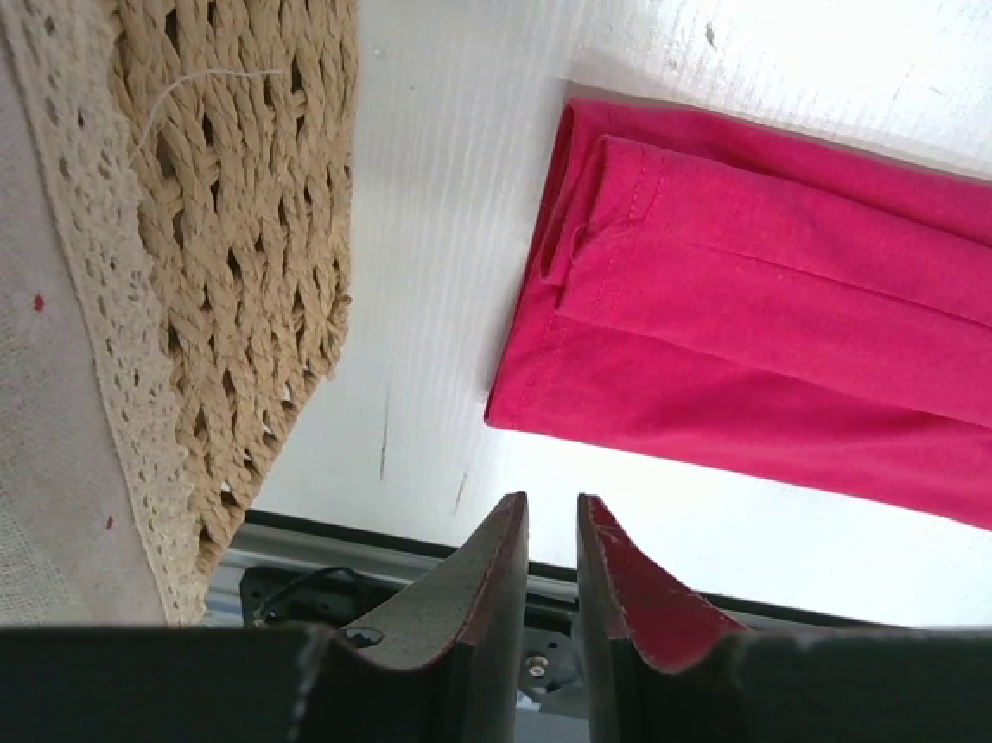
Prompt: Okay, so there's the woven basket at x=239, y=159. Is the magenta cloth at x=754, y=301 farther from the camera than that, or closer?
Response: farther

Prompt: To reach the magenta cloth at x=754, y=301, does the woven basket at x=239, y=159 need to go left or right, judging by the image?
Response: right

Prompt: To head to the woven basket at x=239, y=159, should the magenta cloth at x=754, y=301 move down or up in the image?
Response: up

